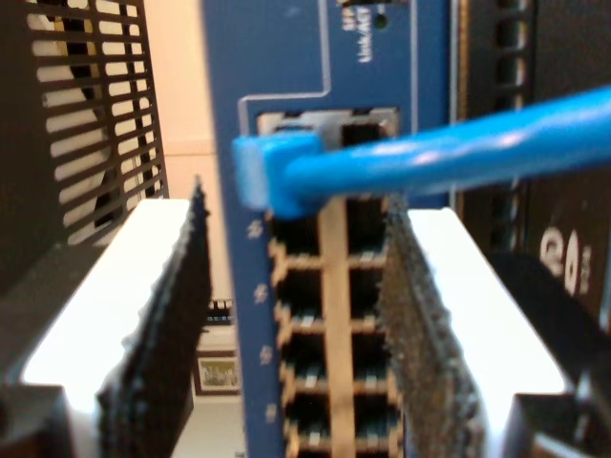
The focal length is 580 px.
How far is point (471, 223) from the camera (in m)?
0.11
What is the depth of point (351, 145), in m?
0.12
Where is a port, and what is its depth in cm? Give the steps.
Location: (366, 281)
Opposite edges: (365, 269), (365, 319)
Size in pixels = 319 - 269 = 50 px
Actual size ≈ 1.1 cm
Distance from the camera = focal length * actual size / size in pixels = 580 * 1.1 / 50 = 12.8 cm
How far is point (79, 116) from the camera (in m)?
0.39
